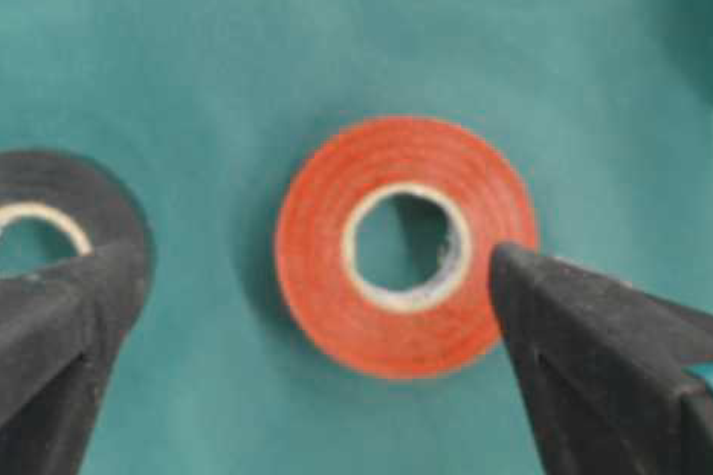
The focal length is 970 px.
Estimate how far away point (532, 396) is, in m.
0.144
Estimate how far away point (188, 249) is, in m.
0.294
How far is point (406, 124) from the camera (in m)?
0.274
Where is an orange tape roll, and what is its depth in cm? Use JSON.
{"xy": [434, 327], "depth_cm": 28.0}
